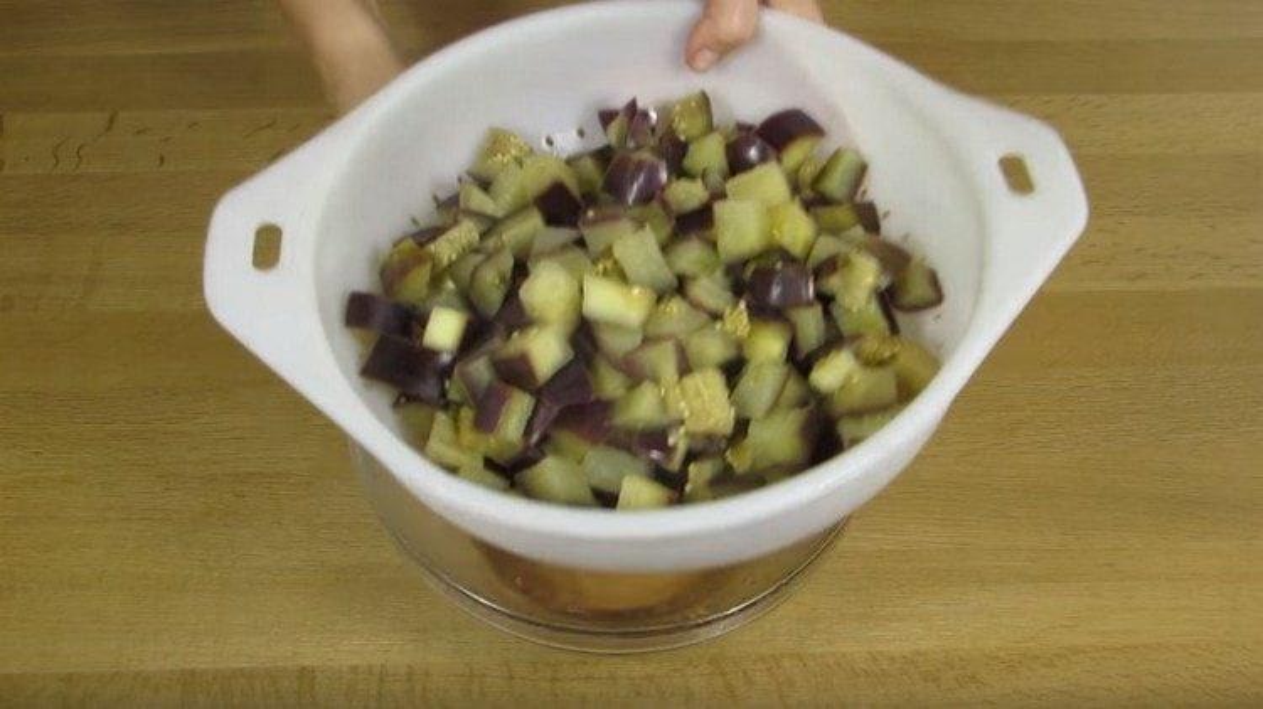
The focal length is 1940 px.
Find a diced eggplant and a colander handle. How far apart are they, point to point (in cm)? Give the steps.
Diced eggplant: pixel (408, 369), depth ≈ 70.1 cm
Colander handle: pixel (283, 283), depth ≈ 65.9 cm
Offset across the image ≈ 4.8 cm
Depth offset = 70.1 − 65.9 = 4.2 cm
Straight-line distance = √(offset across the image² + depth offset²) = √(4.8² + 4.2²) = 6.4 cm
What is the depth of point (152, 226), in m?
0.853
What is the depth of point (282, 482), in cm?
75.7
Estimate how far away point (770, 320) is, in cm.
71.7
